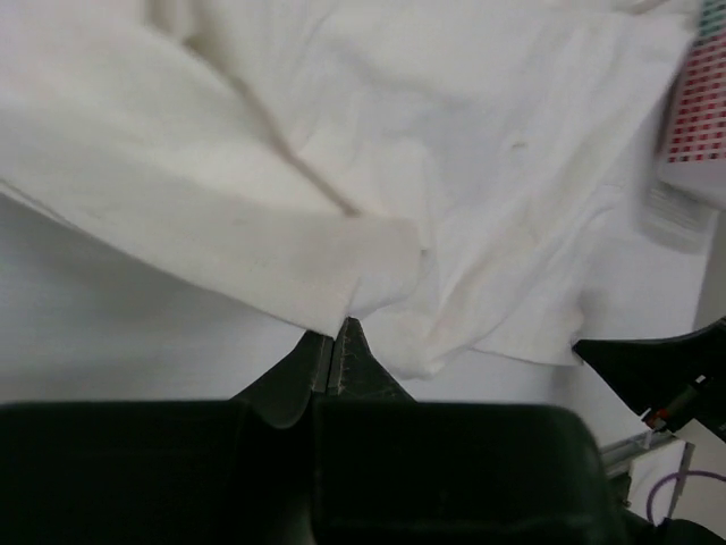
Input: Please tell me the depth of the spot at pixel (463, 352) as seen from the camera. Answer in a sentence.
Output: The distance from the camera to the spot at pixel (463, 352) is 36 centimeters.
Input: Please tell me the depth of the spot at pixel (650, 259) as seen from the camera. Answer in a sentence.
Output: The distance from the camera to the spot at pixel (650, 259) is 54 centimeters.
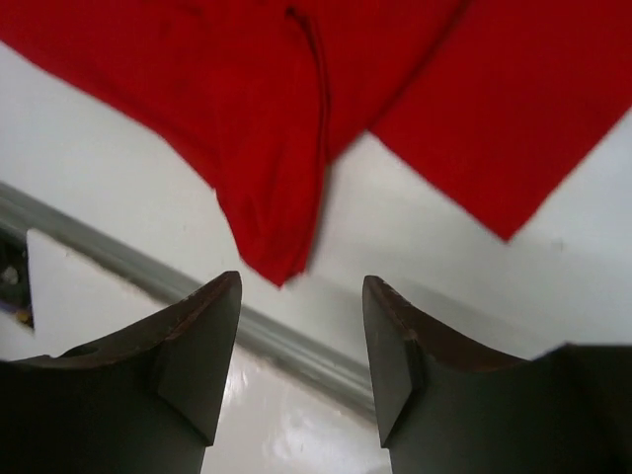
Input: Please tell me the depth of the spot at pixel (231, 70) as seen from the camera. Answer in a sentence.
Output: The distance from the camera to the spot at pixel (231, 70) is 22 centimeters.
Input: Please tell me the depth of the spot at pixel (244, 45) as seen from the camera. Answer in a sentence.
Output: The distance from the camera to the spot at pixel (244, 45) is 21 centimeters.
